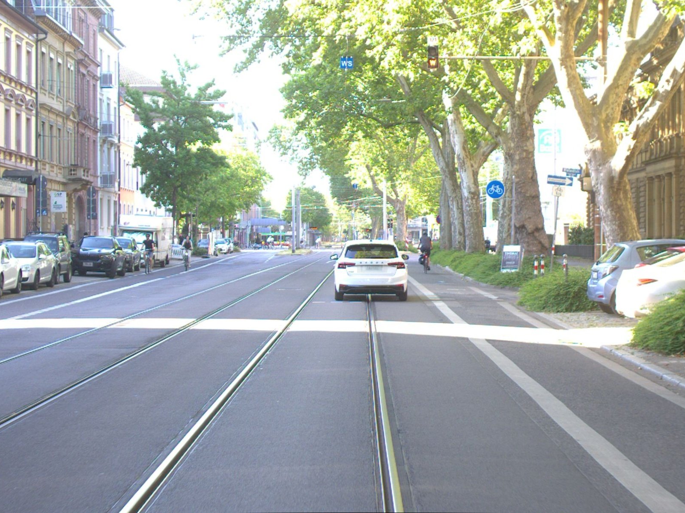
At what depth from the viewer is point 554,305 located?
31.1 m

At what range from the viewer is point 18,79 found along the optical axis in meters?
69.9

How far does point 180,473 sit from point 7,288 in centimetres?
3039

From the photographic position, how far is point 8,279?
38995 mm

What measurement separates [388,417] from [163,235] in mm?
54580

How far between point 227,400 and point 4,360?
5.38 m

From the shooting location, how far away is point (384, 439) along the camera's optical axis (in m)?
11.0

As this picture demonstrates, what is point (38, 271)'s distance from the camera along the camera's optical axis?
44188mm

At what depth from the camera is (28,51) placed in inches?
2840

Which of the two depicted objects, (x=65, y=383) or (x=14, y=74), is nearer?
(x=65, y=383)

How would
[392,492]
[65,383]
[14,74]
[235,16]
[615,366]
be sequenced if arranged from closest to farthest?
[392,492]
[65,383]
[615,366]
[235,16]
[14,74]

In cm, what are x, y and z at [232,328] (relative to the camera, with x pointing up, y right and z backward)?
(-116, -177, -2371)

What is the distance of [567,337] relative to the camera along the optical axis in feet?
77.3

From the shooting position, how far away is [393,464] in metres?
10.0

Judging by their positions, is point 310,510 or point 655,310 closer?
point 310,510

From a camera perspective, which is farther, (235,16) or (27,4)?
(27,4)

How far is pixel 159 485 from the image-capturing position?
29.4ft

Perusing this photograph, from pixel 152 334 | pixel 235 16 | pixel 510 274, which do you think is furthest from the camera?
pixel 235 16

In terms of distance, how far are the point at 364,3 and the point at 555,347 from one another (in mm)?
25360

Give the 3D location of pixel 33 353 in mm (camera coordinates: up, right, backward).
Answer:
(-1238, -3971, -18916)

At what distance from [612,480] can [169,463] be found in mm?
2934

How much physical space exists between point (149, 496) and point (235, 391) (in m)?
5.81

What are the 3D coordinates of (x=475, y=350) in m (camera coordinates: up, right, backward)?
(-1.27, 1.80, -19.90)
